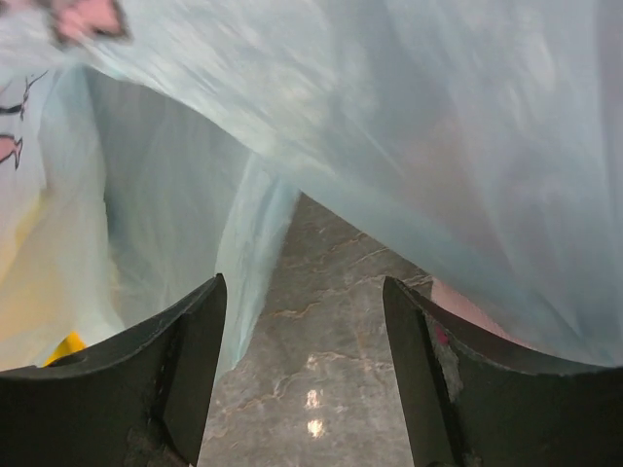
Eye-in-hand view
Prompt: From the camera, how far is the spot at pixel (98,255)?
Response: 27.3 centimeters.

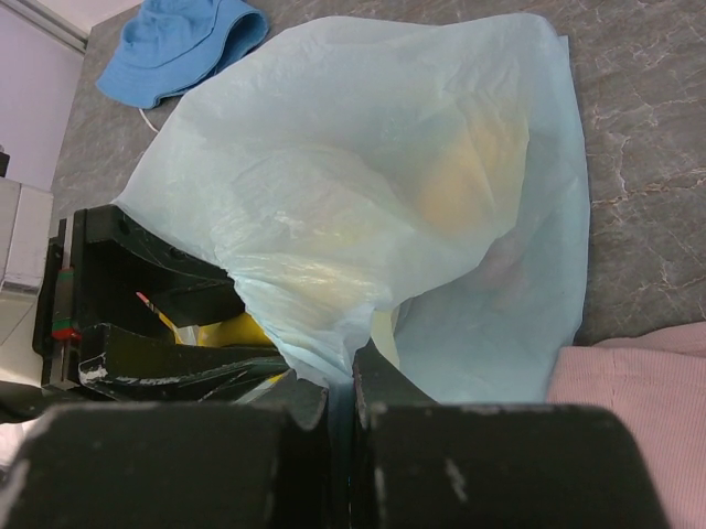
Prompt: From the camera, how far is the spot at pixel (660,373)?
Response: 23.4 centimeters.

